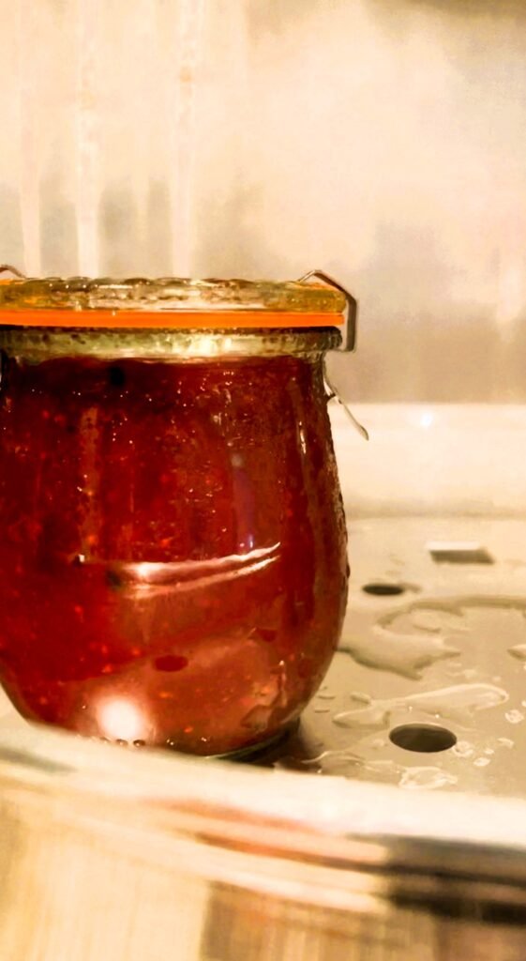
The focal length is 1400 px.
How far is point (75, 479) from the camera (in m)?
0.206
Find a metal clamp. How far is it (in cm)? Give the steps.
Pixel: (349, 310)
Edges: (320, 270), (355, 346)
Span in the image = √((355 - 320)² + (346 - 270)²) = 84 px
True span ≈ 1.4 cm
Distance from the camera = focal length · true span / span in the image = 1400 · 1.4 / 84 = 23.3 cm
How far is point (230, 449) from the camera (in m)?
0.208
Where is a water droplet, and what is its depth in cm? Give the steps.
Pixel: (428, 704)
Edges: (333, 719), (506, 694)
Span in the image = √((506 - 333)² + (719 - 694)²) = 175 px
True span ≈ 3.0 cm
Distance from the camera = focal length · true span / span in the image = 1400 · 3.0 / 175 = 24.0 cm
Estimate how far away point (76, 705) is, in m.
0.213
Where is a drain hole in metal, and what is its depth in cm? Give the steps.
Pixel: (422, 737)
Edges: (389, 735), (456, 739)
Span in the image = √((456 - 389)² + (739 - 735)²) = 67 px
True span ≈ 1.1 cm
Distance from the camera = focal length · true span / span in the image = 1400 · 1.1 / 67 = 23.0 cm
